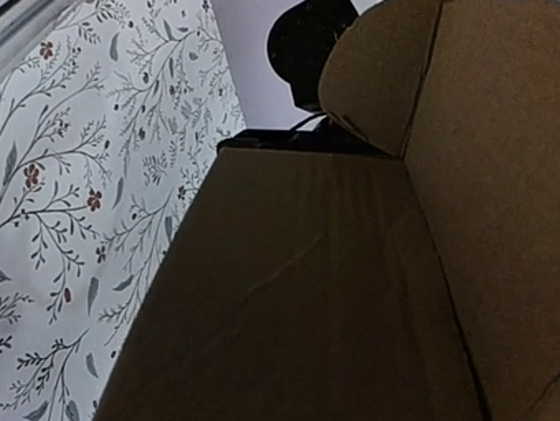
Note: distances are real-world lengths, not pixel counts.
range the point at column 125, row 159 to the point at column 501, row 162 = 0.39 metres
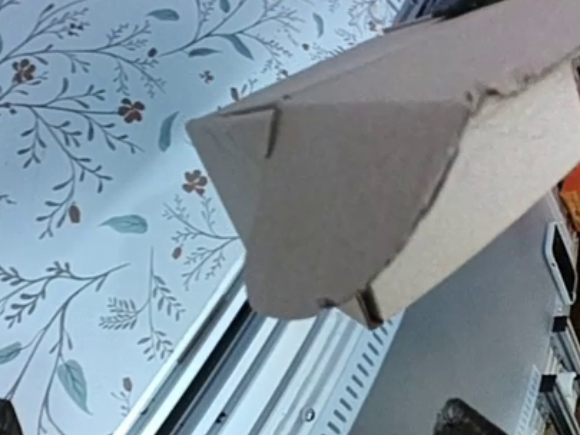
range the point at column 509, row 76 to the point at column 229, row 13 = 0.35 metres
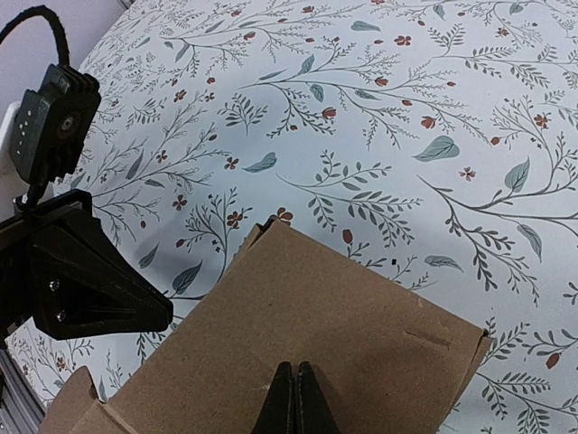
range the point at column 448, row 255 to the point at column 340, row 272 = 0.09 metres
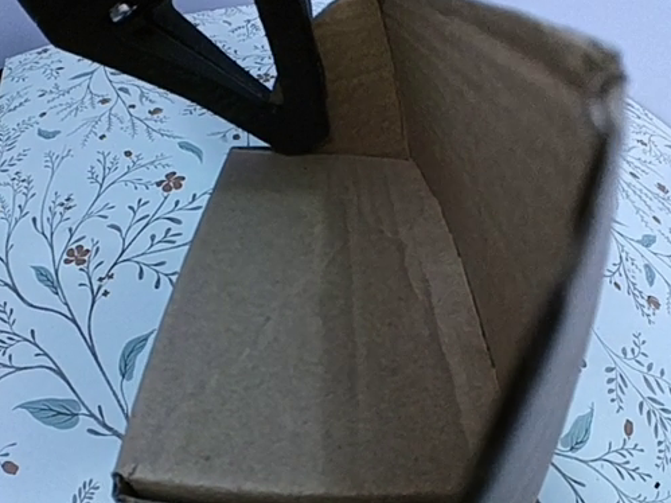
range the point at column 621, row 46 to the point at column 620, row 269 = 0.42 metres
